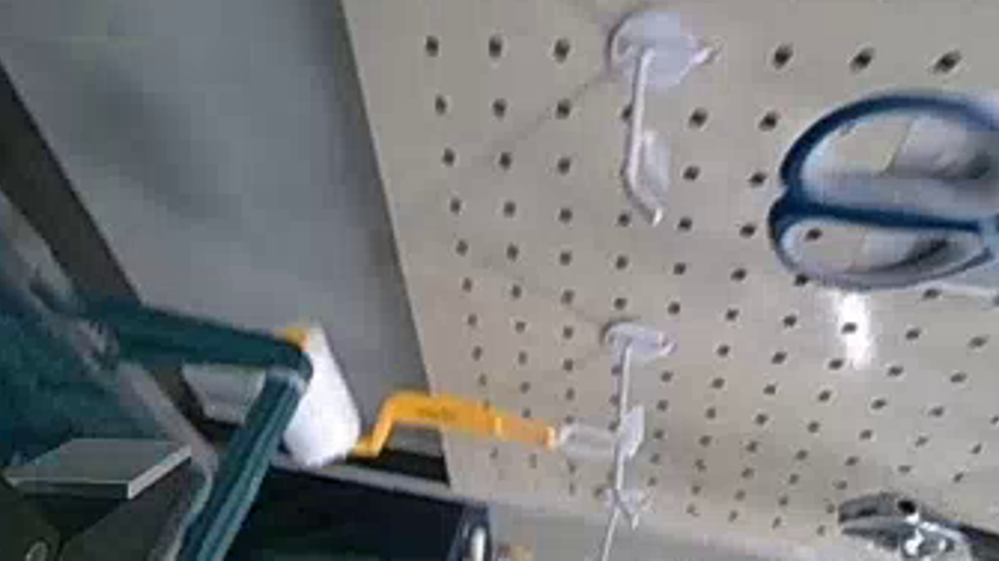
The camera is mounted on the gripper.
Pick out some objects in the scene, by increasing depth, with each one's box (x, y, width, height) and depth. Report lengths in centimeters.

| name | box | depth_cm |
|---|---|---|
| white plastic hook | [608, 9, 105, 215] | 25.7 |
| white cylindrical roll | [185, 328, 176, 138] | 34.0 |
| yellow plastic hook | [352, 391, 206, 66] | 34.4 |
| white plastic hook | [602, 319, 72, 45] | 36.4 |

